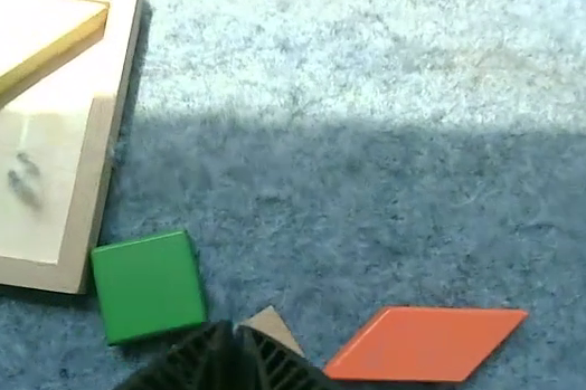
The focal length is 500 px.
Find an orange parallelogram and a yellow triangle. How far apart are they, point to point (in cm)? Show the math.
Orange parallelogram: pixel (423, 345), depth ≈ 17.1 cm
Yellow triangle: pixel (26, 46), depth ≈ 19.2 cm
Offset in the image plane ≈ 18.1 cm
Depth offset = 19.2 − 17.1 = 2.1 cm
Distance = √(offset in the image plane² + depth offset²) = √(18.1² + 2.1²) = 18.2 cm
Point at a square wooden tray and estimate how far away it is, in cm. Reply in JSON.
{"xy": [104, 163], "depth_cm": 18.2}
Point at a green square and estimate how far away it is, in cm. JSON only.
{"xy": [149, 287], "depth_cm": 17.5}
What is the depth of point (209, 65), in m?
0.196
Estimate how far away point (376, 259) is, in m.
0.185
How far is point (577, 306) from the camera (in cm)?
18.2
